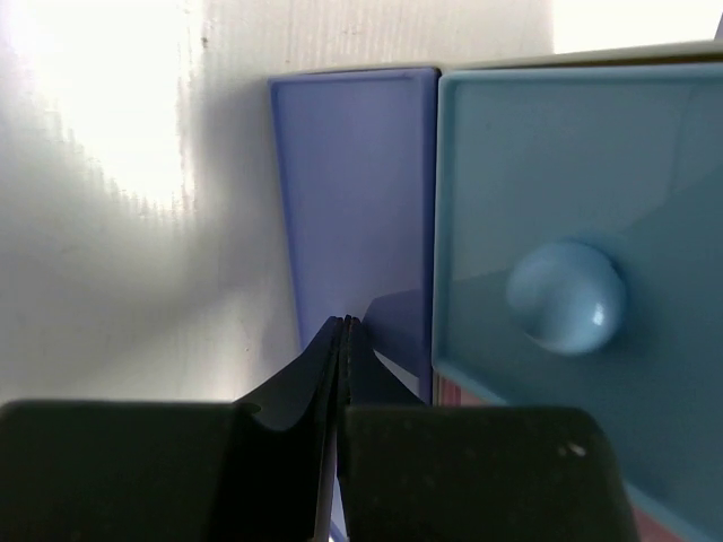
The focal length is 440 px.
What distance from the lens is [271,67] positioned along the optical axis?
5.88 inches

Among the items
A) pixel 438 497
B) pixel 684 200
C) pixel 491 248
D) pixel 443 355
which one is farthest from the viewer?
pixel 443 355

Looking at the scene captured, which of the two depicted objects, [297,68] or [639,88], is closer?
[639,88]

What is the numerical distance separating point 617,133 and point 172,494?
7.4cm

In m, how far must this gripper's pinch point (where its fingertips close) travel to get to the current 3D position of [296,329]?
0.05

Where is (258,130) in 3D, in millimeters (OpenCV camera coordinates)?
(-36, -51, 154)

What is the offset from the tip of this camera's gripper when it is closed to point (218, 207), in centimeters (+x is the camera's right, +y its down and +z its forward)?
(-4.4, -4.1, 0.5)

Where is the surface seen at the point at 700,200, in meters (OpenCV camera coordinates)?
(0.047, -0.011, 0.061)

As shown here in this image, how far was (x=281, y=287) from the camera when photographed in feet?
0.59

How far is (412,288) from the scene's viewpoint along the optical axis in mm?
117

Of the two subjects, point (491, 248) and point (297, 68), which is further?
point (297, 68)

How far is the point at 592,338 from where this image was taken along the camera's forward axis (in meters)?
0.07

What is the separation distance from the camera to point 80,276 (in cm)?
13.5

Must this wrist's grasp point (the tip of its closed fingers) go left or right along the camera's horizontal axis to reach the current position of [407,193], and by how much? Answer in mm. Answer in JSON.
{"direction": "right", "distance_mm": 17}

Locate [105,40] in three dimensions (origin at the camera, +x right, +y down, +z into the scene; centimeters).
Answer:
(-7.0, -6.5, 12.0)

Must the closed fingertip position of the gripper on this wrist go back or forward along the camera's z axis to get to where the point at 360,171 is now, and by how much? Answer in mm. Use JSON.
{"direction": "back", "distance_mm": 29}

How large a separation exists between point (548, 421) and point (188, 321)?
0.490ft

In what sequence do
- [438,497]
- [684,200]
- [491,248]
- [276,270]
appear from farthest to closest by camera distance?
[276,270] → [491,248] → [684,200] → [438,497]

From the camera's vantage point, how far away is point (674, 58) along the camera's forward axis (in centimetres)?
6.2

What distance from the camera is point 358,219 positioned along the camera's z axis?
12.7cm

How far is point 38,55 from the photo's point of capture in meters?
0.11

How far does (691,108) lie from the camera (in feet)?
0.20

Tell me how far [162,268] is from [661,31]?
350mm

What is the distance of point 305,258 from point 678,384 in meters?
0.12

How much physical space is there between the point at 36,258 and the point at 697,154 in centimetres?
15.6

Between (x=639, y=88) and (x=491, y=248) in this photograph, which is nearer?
(x=639, y=88)

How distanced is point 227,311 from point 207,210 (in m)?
0.04
